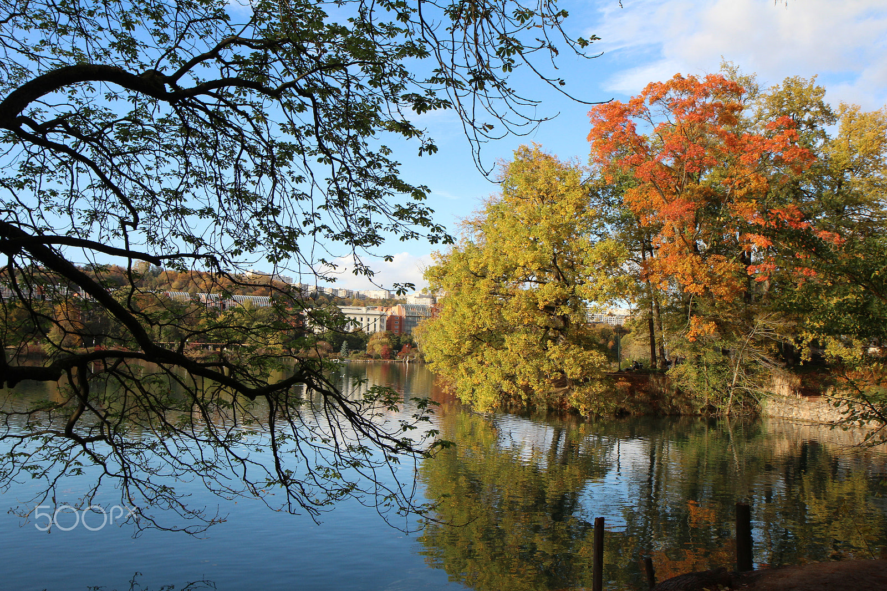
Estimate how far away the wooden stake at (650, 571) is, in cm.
714.5
